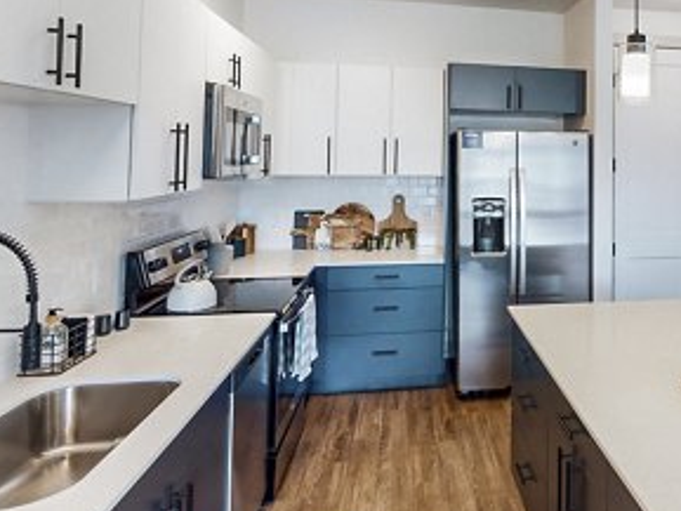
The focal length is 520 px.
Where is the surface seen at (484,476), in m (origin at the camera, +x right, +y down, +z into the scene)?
(0.72, 1.07, 2.47)

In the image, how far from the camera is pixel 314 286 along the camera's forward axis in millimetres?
3366

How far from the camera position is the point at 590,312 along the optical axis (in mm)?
2078

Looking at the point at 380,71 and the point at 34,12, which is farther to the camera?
the point at 380,71

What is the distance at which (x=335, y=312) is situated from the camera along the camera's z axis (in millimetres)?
3419

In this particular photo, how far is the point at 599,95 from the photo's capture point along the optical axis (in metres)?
3.13

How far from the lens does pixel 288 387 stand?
8.77 feet

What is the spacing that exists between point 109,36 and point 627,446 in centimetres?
180

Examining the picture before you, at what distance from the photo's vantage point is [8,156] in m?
1.81

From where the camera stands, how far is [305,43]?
3814 mm

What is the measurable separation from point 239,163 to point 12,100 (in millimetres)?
1124

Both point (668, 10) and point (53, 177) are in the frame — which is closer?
point (53, 177)

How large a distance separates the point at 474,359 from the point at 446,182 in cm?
123

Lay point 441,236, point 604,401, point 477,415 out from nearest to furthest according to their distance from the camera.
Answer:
point 604,401
point 477,415
point 441,236

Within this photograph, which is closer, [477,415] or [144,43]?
[144,43]

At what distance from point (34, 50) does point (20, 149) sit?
559mm

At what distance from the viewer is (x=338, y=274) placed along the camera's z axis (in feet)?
11.1

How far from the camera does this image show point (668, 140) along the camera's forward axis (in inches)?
134

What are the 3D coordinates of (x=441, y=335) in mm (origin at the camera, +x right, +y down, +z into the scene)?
(718, 536, 3441)

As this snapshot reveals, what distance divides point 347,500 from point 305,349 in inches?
29.5

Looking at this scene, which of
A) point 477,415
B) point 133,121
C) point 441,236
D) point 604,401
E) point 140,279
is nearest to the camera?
point 604,401

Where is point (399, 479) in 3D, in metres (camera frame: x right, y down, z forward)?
(0.32, 1.07, 2.55)

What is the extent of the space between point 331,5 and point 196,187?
2120 millimetres
